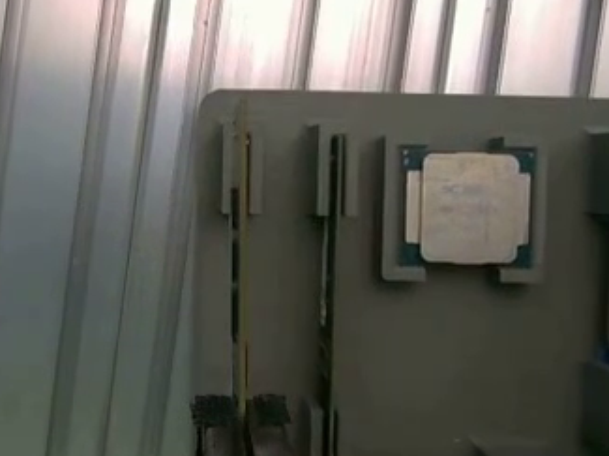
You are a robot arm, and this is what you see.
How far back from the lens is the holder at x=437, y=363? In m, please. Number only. 0.318
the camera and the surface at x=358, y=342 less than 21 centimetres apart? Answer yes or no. No
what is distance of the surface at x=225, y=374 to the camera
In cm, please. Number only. 30.5
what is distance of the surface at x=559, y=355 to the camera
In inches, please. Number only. 12.9
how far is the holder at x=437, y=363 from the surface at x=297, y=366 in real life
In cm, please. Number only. 5.8
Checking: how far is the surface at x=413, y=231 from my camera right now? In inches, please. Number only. 11.8
